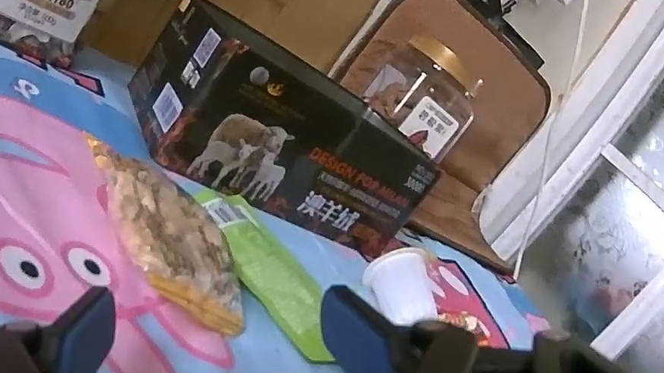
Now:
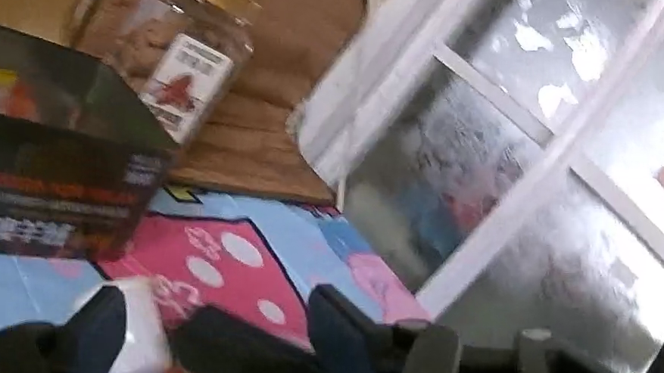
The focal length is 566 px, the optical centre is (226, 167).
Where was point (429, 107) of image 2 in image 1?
[593, 199]
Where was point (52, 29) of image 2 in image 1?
hidden
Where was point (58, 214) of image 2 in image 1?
[354, 201]
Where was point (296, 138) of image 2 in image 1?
[478, 218]
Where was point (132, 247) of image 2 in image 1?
[384, 252]
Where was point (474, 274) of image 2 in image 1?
[623, 346]
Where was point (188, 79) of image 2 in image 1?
[425, 135]
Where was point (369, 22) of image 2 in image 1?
[550, 119]
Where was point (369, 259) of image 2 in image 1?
[539, 319]
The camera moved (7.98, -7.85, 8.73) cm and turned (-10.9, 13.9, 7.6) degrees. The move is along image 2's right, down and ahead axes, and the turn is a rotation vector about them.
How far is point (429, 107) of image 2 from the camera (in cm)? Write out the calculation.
Same point in image 1: (593, 199)
Lens distortion: too large to triangulate
Estimated depth: about 72.9 cm
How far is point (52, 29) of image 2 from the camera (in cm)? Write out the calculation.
Same point in image 1: hidden, so can't triangulate
Estimated depth: about 47.9 cm
